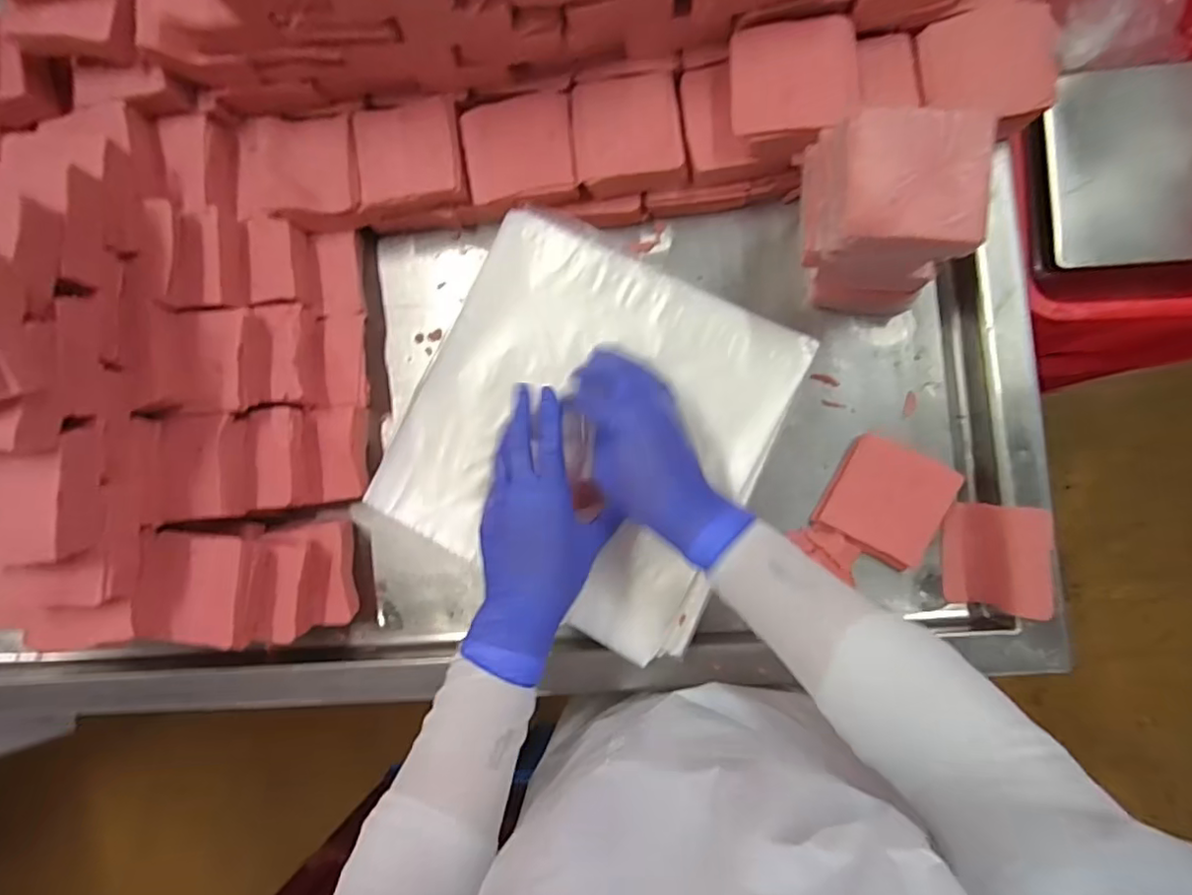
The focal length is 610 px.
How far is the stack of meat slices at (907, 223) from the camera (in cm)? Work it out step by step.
Edges: (897, 107), (897, 313)
Actual size ≈ 15.7 cm
Apparent size = 313 - 107 = 206 px
Distance from the camera = focal length × actual size / apparent size = 610 × 15.7 / 206 = 46.5 cm
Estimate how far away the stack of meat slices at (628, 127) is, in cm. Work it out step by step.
Edges: (616, 77), (633, 193)
Actual size ≈ 10.5 cm
Apparent size = √((633 - 616)² + (193 - 77)²) = 117 px
Distance from the camera = focal length × actual size / apparent size = 610 × 10.5 / 117 = 54.7 cm
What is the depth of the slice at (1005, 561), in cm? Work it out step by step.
Edges: (1016, 507), (1017, 618)
Actual size ≈ 9.2 cm
Apparent size = √((1017 - 1016)² + (618 - 507)²) = 111 px
Distance from the camera = focal length × actual size / apparent size = 610 × 9.2 / 111 = 50.6 cm
